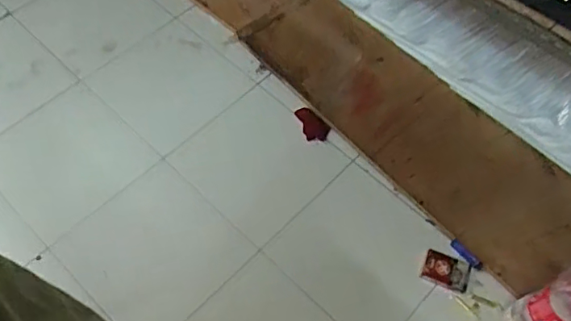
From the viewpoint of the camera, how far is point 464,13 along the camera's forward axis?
52.47 inches

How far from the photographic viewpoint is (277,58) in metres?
1.354

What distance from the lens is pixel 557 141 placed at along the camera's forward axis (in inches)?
48.68

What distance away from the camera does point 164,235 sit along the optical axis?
104.6 centimetres

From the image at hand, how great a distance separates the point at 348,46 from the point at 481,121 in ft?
1.210

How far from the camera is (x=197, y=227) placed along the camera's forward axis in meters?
1.078

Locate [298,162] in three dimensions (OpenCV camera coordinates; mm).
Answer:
(27, 5, 1212)

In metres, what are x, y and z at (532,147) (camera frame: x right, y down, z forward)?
(0.558, -0.030, 1.253)

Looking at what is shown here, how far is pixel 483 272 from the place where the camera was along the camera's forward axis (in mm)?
1111

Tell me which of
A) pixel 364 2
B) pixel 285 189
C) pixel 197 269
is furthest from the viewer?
pixel 364 2

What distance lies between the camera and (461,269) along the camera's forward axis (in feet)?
3.618

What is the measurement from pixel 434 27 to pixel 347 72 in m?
0.239

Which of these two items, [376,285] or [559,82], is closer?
[376,285]

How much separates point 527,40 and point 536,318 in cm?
68.1

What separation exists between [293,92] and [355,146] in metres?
0.199

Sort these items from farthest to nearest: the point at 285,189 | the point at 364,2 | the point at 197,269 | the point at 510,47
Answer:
the point at 364,2 → the point at 510,47 → the point at 285,189 → the point at 197,269

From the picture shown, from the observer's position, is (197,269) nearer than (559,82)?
Yes

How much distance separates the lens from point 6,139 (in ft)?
4.292

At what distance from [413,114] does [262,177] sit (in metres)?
0.390

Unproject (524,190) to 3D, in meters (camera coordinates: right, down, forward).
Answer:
(0.523, 0.067, 1.214)

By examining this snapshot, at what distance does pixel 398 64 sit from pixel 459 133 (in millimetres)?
234

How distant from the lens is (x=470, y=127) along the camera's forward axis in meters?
1.275
